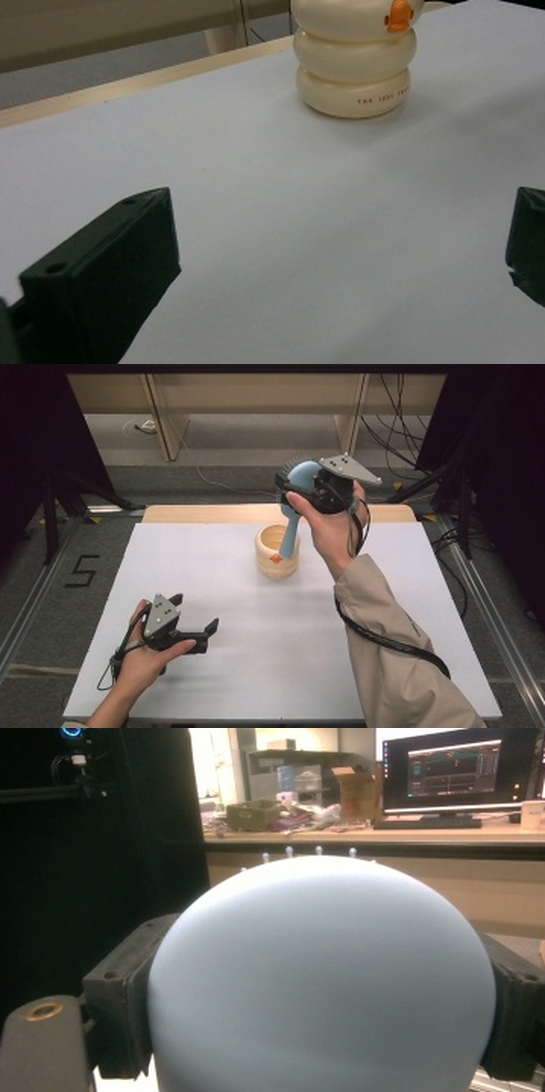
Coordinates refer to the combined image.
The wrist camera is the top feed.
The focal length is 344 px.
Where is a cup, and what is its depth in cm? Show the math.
Position in the image: (356, 51)
Edge pixels: (294, 51), (415, 51)
Size in pixels = 415 - 294 = 121 px
Physical size ≈ 9.8 cm
Depth = focal length × physical size / size in pixels = 344 × 9.8 / 121 = 27.9 cm
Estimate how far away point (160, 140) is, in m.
0.285
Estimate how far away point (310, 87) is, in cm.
29.8
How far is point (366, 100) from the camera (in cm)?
28.3
